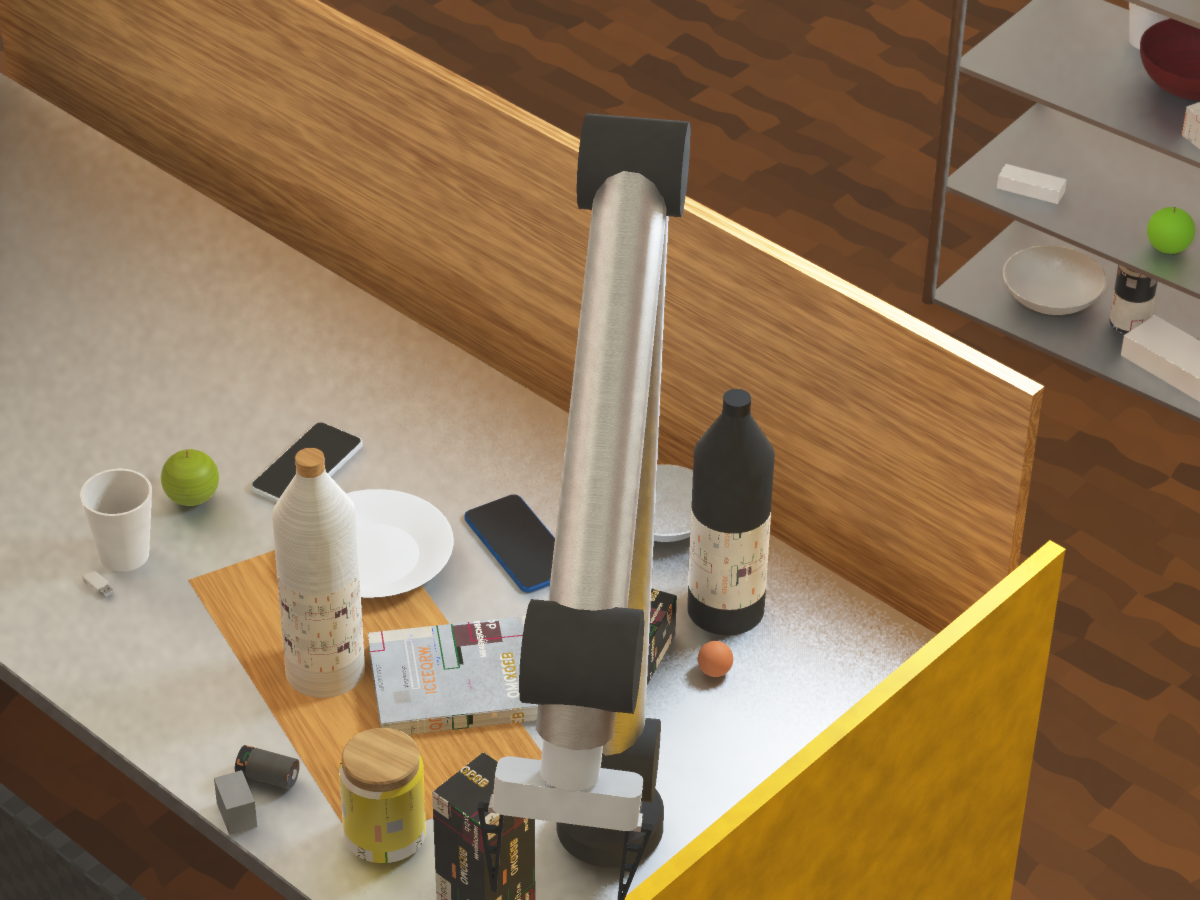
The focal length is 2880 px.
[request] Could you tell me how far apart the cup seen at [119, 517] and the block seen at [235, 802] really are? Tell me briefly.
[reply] They're about 0.42 meters apart.
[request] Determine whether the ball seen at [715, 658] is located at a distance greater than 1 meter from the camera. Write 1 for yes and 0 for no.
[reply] 1
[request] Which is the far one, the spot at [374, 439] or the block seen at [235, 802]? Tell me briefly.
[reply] The spot at [374, 439], I'd say.
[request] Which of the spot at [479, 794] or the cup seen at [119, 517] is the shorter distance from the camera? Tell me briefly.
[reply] The spot at [479, 794], it seems.
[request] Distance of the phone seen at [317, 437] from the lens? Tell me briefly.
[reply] Depth: 3.48 meters.
